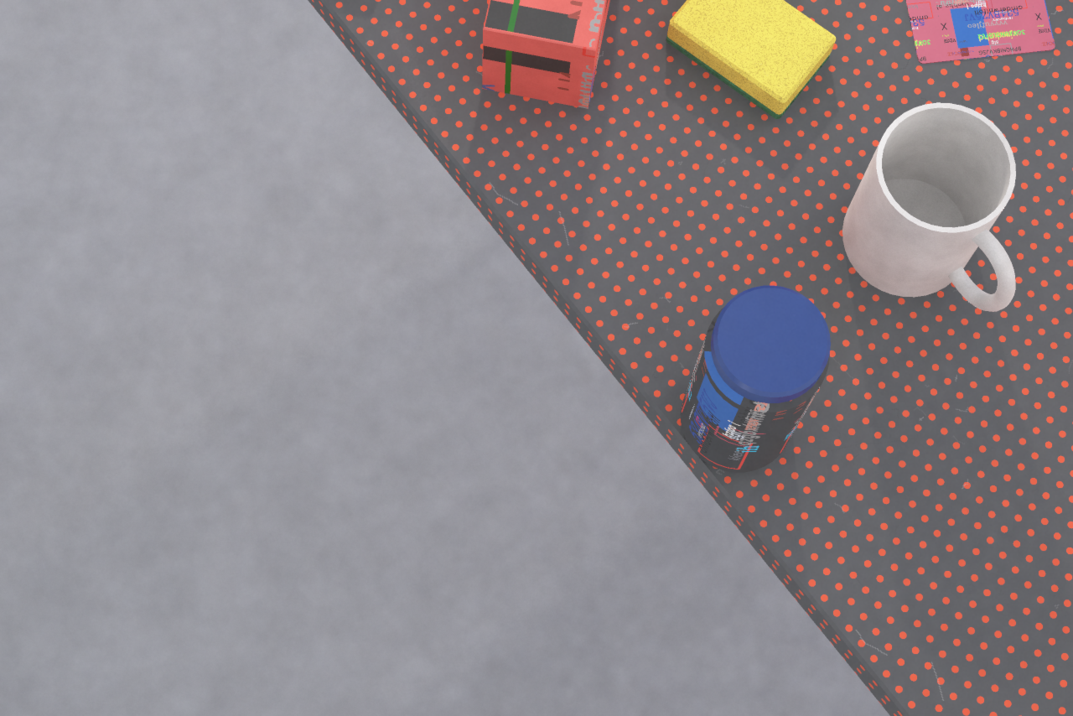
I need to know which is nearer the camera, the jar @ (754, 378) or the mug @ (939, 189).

The jar

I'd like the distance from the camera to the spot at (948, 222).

4.0 feet

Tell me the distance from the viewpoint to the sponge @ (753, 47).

4.0 feet

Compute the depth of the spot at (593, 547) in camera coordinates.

6.9 feet

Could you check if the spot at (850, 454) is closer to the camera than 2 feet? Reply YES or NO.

NO

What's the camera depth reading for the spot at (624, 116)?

4.0 feet

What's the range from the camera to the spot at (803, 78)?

4.0 feet

